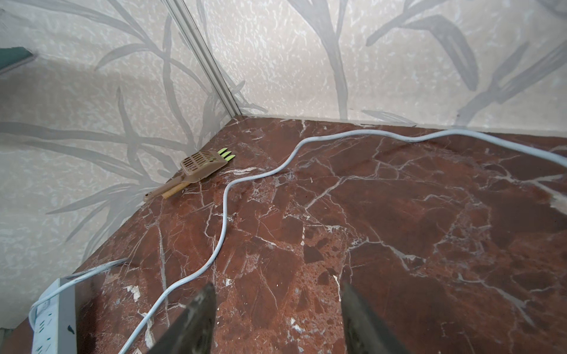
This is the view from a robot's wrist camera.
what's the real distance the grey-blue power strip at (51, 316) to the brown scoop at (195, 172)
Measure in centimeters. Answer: approx. 31.1 cm
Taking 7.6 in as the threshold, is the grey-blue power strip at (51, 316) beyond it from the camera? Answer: yes
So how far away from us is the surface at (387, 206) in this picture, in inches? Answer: approx. 10.8 in
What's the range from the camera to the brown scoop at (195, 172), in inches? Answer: approx. 17.8 in
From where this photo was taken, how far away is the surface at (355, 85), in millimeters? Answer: approx. 399 mm
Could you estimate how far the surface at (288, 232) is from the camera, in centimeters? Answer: approx. 30.7 cm
